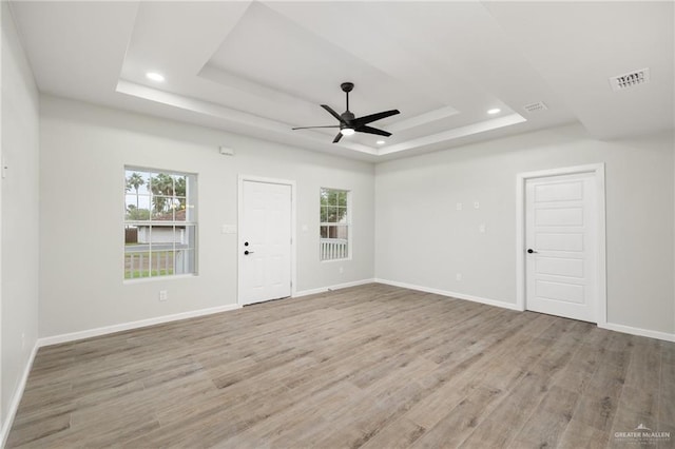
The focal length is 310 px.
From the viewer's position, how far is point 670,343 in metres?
3.43

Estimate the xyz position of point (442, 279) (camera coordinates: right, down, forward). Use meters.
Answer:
(1.93, 1.02, 5.60)

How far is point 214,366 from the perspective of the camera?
9.21 ft

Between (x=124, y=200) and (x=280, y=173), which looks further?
(x=280, y=173)

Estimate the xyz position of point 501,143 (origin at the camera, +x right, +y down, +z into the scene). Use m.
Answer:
(2.63, -1.29, 4.89)

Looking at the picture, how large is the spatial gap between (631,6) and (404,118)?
10.2 feet

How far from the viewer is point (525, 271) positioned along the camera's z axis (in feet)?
15.4

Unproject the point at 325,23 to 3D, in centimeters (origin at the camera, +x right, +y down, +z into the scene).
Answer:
(-9, -147, 223)

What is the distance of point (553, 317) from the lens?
4.32 meters

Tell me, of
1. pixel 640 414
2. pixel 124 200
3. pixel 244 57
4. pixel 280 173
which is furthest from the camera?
pixel 280 173

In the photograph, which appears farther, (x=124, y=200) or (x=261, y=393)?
(x=124, y=200)

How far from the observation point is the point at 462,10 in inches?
79.3

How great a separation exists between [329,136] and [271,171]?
1.17 metres

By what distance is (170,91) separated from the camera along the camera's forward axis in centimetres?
358

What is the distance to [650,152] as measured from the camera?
12.0 ft

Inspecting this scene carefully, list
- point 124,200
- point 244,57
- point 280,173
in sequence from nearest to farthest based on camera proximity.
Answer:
point 244,57
point 124,200
point 280,173

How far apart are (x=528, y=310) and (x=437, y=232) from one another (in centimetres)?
189

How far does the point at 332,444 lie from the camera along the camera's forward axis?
71.7 inches

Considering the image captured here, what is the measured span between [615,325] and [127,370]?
5490 mm

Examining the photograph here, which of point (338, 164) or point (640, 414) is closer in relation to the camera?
point (640, 414)

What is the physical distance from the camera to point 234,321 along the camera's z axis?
4.05 meters

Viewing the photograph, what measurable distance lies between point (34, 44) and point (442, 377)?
426 cm

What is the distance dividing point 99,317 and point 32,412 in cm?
161
